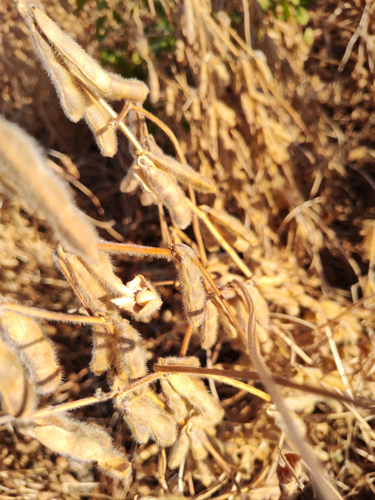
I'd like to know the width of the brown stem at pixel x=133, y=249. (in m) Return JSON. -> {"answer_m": 0.003}
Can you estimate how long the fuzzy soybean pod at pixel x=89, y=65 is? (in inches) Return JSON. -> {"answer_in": 2.0}
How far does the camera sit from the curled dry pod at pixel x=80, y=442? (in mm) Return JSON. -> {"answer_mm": 172}
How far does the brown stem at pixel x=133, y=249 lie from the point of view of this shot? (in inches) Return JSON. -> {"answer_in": 6.9}
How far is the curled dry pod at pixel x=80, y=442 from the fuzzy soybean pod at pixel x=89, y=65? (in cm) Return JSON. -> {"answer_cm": 13.3}
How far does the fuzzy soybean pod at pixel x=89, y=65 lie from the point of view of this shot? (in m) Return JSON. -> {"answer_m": 0.167}
